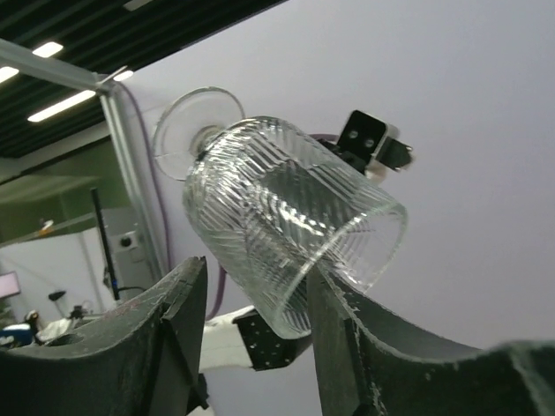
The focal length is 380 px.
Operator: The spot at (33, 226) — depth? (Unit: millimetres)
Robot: 4027 millimetres
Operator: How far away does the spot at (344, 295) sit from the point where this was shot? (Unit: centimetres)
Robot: 10 centimetres
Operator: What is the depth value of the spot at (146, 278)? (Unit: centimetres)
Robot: 81 centimetres
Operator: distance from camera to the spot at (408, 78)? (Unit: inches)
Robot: 26 inches
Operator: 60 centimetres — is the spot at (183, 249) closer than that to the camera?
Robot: no
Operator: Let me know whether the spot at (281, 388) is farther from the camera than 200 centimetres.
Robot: no
